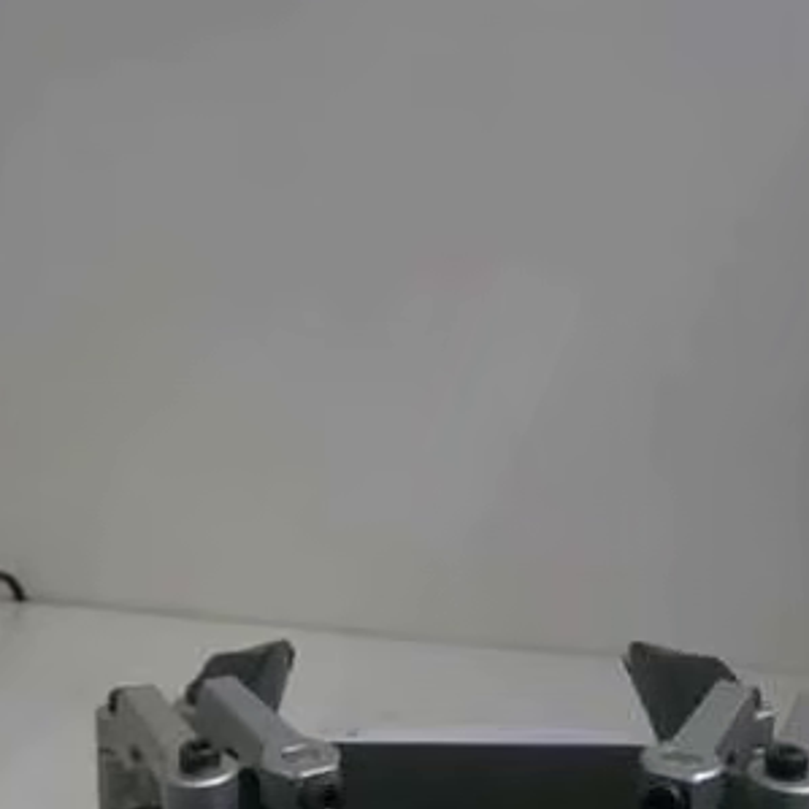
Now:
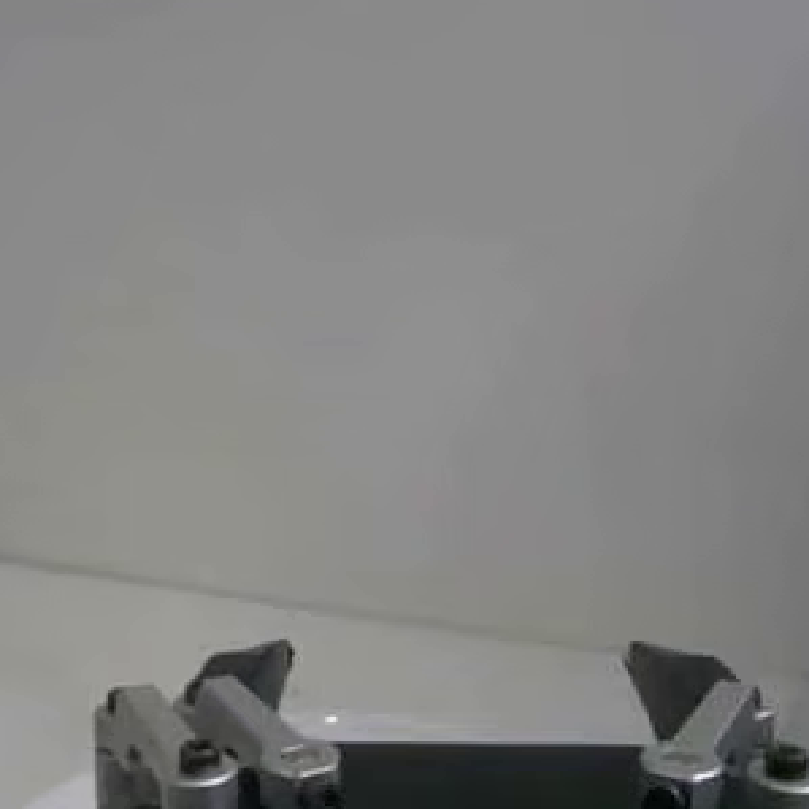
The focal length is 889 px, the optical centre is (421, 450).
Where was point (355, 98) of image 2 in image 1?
[414, 124]
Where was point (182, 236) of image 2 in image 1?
[247, 270]
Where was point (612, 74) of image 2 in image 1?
[669, 83]
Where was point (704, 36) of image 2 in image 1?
[760, 40]
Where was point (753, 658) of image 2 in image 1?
out of view
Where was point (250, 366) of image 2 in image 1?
[318, 395]
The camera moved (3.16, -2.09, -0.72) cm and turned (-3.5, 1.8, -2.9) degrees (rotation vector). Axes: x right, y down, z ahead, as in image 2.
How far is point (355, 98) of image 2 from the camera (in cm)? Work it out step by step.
In image 1: (414, 124)
Lens distortion: small
Without the rotation = (414, 124) rotated by (3.5, -1.8, 2.9) degrees = (404, 60)
Shift in x = 404 − 355 = 49 px
Pixels from centre = 404 − 421 = -17 px
Depth = (focal length × move right − pixels from centre × move ahead) ÷ shift = (889 × 3.16 − (-17) × (-0.72)) ÷ 49 = (2809.24 − 12.24) ÷ 49 = 2797 ÷ 49 = 57.1 cm
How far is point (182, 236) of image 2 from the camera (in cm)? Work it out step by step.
In image 1: (247, 270)
Lens distortion: small
Without the rotation = (247, 270) rotated by (3.5, -1.8, 2.9) degrees = (226, 202)
Shift in x = 226 − 182 = 44 px
Pixels from centre = 226 − 421 = -195 px
Depth = (focal length × move right − pixels from centre × move ahead) ÷ shift = (889 × 3.16 − (-195) × (-0.72)) ÷ 44 = (2809.24 − 140.4) ÷ 44 = 2668.84 ÷ 44 = 60.7 cm
